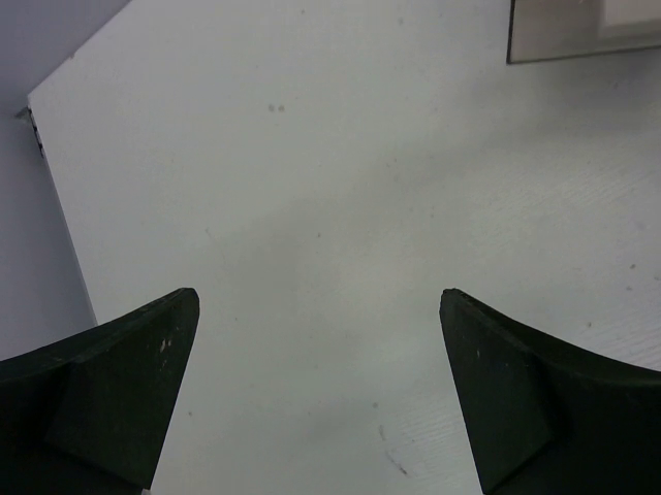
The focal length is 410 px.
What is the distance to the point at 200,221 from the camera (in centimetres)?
41.1

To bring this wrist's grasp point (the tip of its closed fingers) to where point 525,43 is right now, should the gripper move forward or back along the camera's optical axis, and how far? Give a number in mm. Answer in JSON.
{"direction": "forward", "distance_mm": 72}

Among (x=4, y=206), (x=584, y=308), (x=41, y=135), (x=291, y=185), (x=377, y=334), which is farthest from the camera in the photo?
(x=41, y=135)

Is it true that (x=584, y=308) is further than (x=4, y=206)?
No

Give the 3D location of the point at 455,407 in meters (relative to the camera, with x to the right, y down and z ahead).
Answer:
(0.095, 0.120, 0.311)

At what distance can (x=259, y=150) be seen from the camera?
0.394 m

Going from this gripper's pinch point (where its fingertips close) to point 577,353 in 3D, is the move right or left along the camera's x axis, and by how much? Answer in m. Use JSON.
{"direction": "right", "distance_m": 0.058}

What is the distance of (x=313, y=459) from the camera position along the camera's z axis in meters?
0.348

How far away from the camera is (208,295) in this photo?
1.314 feet

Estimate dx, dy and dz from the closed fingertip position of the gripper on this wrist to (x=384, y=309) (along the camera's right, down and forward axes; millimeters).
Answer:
(49, 31, 188)

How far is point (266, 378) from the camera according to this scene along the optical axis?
1.214ft

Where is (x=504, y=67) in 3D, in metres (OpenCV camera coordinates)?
(0.137, -0.149, 0.320)

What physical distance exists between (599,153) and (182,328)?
12.07 inches

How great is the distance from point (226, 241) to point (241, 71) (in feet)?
0.573

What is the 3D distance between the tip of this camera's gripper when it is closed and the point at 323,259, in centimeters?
21.1

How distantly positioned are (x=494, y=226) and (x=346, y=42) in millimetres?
215

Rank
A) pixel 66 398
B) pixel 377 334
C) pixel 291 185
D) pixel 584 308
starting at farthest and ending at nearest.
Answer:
pixel 291 185 → pixel 377 334 → pixel 584 308 → pixel 66 398

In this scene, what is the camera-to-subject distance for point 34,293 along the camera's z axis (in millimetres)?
456

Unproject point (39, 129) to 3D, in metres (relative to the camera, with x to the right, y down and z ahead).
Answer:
(-0.378, -0.159, 0.513)

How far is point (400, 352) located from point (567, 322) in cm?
12.6

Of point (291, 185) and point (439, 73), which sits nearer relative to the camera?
point (439, 73)

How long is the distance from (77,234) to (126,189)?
3.48 inches

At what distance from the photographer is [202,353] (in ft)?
1.302

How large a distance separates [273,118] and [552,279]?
11.15 inches

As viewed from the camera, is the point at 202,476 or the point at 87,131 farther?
the point at 87,131

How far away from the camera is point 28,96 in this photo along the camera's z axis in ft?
1.730

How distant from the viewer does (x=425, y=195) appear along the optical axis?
1.094ft
